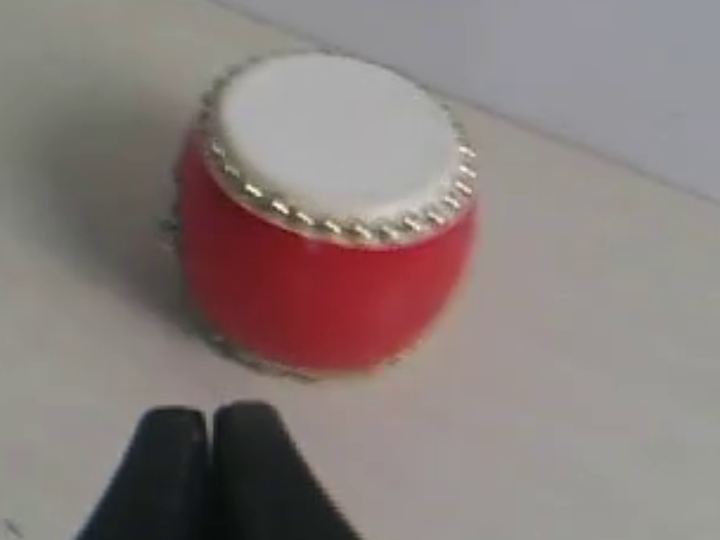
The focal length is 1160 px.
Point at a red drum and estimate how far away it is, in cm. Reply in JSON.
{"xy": [328, 174], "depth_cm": 48.3}
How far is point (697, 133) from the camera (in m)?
0.643
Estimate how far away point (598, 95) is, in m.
0.660
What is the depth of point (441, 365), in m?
0.551
